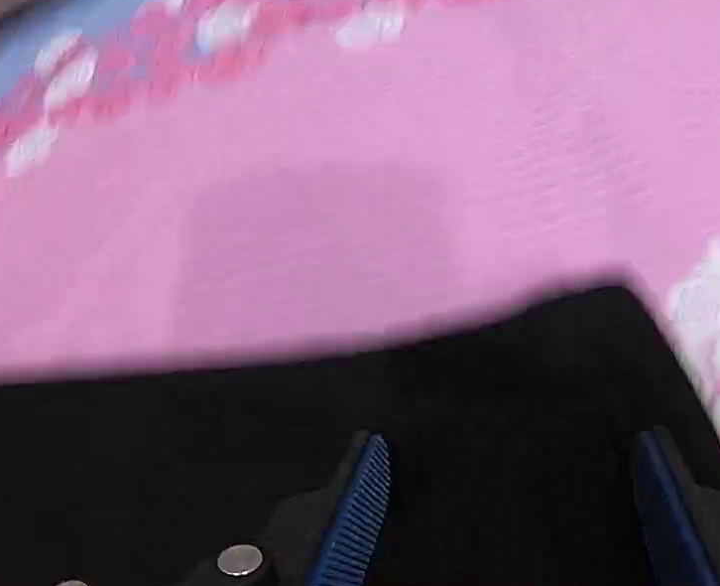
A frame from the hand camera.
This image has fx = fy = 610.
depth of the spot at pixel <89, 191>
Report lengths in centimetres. About 26 centimetres
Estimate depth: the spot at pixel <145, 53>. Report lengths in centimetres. About 32 centimetres
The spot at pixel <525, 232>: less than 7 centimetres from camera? Nope
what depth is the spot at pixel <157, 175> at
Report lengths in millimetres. About 248 millimetres
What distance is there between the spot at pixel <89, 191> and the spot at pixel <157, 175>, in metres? About 0.04 metres
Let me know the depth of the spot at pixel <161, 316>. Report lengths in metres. About 0.20 metres
